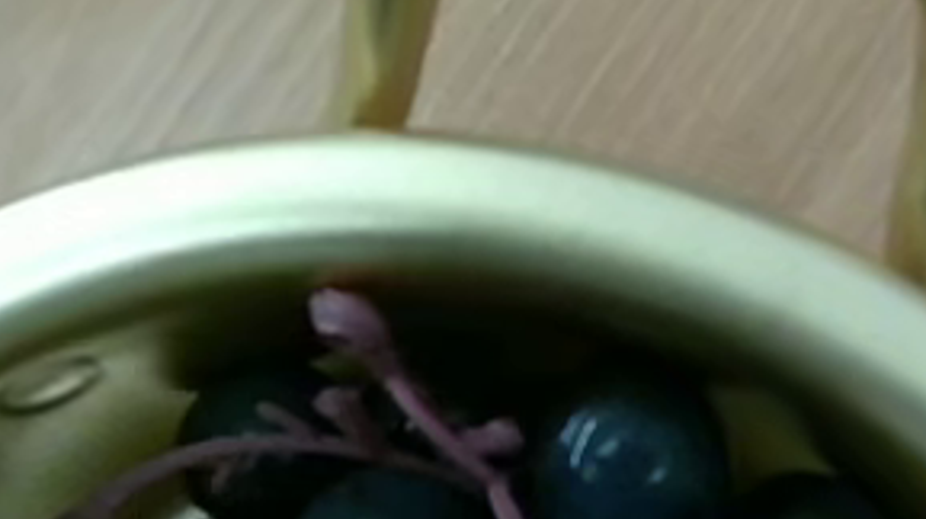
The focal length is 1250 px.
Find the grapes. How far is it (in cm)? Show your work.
Location: (639, 485)
Edges: (531, 496), (722, 433)
Apparent size = √((722 − 531)² + (496 − 433)²) = 201 px
Real size ≈ 1.8 cm
Distance from the camera = focal length × real size / apparent size = 1250 × 1.8 / 201 = 11.2 cm
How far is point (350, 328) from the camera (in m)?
0.110
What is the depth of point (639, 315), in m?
0.106
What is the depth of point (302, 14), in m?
0.180
